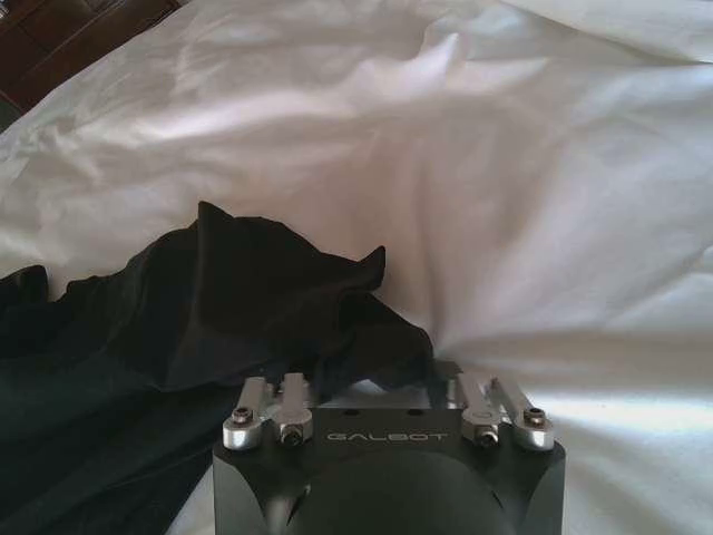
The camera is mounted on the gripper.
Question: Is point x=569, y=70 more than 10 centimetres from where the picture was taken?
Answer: yes

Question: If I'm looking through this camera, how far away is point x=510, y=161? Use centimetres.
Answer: ~24 centimetres

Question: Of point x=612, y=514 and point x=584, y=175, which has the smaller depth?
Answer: point x=612, y=514

